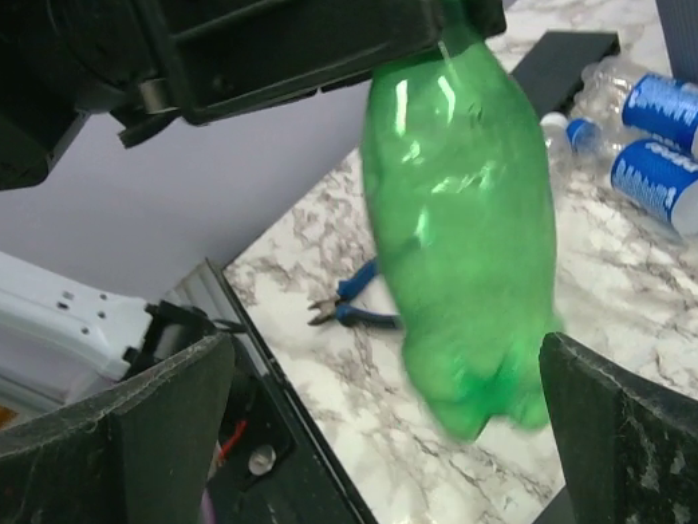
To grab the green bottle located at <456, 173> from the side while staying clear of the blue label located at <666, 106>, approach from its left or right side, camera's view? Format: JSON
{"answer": "left"}
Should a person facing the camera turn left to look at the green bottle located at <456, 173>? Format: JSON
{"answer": "yes"}
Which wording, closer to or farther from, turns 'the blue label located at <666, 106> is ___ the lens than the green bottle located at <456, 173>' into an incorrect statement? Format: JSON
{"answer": "closer to"}
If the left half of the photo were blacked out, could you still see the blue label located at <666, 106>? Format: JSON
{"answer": "yes"}
